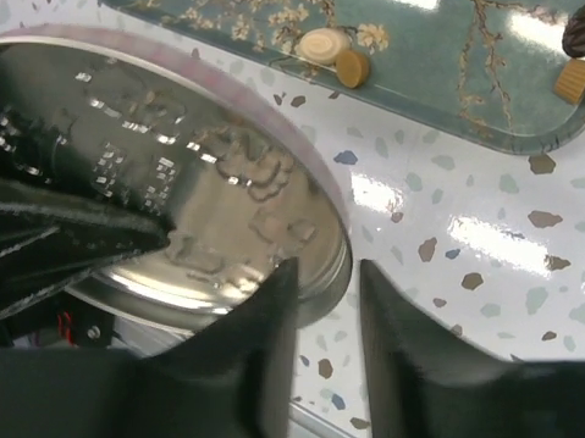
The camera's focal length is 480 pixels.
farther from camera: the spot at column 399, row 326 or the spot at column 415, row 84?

Farther: the spot at column 415, row 84

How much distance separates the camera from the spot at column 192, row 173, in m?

I'd say 0.154 m.

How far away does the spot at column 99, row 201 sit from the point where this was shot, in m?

It's roughly 0.173 m from the lens.

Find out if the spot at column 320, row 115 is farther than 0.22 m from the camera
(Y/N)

Y

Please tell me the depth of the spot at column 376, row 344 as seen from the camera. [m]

Estimated at 0.100 m.

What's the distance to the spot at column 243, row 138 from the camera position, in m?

The depth is 0.135 m.

